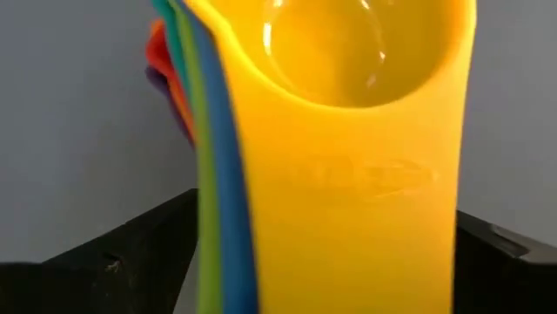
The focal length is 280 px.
(1) Between point (x=63, y=54) and point (x=501, y=186), which is at greater depth?
Solution: Point (x=63, y=54)
(2) I need the depth offset of point (x=104, y=18) relative to point (x=522, y=200), please. (Unit: mm)
Solution: 31 millimetres
(3) Guess how far point (x=327, y=20) is from the lens. (Unit: mm)
Solution: 80 millimetres
(4) Of point (x=173, y=291) and point (x=99, y=79), which has the smaller depth?
Solution: Point (x=173, y=291)
